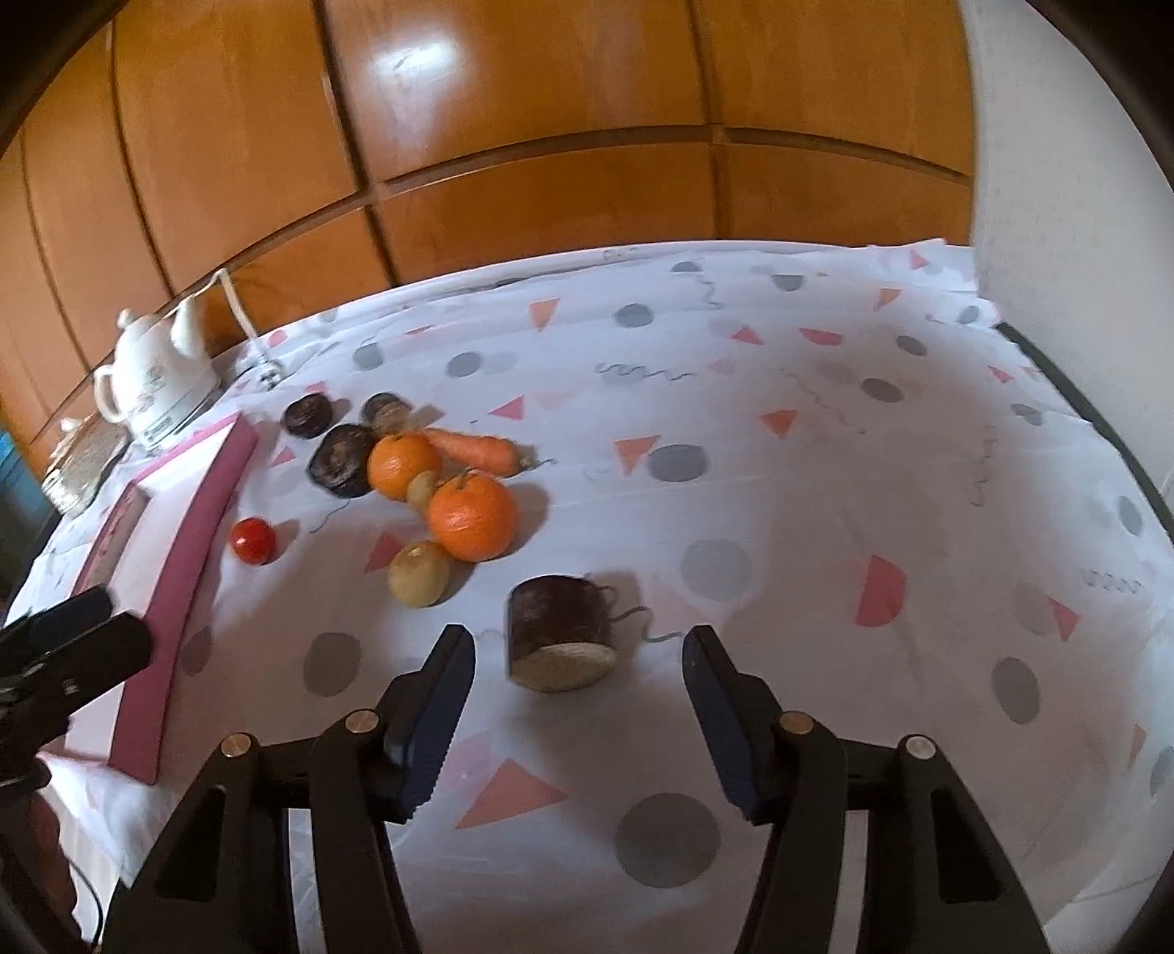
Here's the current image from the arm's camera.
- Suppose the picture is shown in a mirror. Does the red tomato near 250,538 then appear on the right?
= yes
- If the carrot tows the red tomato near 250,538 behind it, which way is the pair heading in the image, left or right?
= right
